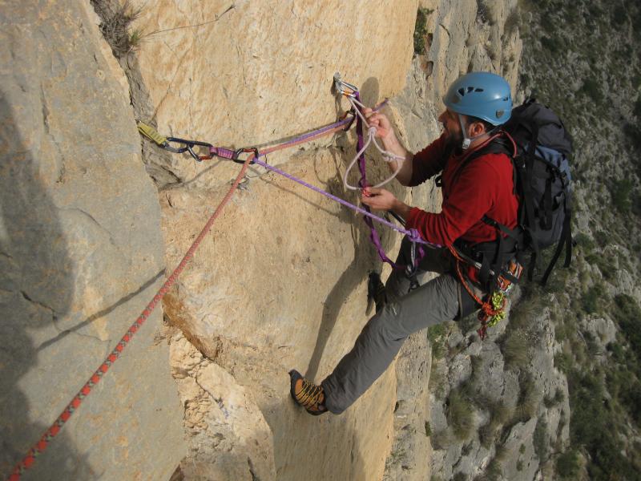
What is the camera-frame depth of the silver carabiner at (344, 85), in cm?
334.4
